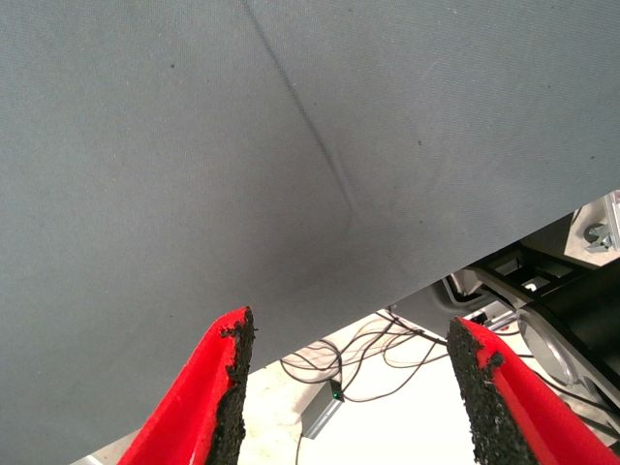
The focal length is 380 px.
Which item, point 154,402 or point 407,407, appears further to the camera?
point 407,407

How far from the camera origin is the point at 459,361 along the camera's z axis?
90mm

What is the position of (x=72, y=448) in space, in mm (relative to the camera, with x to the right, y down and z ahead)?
(-160, 139, 245)

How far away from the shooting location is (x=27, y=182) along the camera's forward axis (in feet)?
0.602

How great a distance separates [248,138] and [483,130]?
0.127 m

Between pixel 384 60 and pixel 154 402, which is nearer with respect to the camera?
pixel 384 60

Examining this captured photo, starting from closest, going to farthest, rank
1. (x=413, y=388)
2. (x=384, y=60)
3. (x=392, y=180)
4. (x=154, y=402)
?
(x=384, y=60) → (x=392, y=180) → (x=154, y=402) → (x=413, y=388)

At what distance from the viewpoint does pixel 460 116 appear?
0.200 meters

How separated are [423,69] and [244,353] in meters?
0.167

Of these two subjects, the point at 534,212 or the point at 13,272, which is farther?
the point at 534,212

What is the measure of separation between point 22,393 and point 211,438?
0.237 metres

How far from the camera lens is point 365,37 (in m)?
0.180

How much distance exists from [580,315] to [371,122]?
16.60 inches

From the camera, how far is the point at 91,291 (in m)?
0.208

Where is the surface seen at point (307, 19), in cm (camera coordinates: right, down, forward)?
(-0.4, -10.1, 17.4)

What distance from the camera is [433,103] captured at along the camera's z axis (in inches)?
7.68

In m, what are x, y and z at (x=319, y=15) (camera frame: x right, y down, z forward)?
(0.001, -0.103, 0.174)

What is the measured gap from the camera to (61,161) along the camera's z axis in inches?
7.16

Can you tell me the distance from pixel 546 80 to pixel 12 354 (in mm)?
336

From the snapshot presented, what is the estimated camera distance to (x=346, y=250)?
8.64 inches

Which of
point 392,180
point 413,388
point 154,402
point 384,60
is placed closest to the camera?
point 384,60

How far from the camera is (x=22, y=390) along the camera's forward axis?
22.5 centimetres

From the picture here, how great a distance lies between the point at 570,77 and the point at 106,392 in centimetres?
32.5
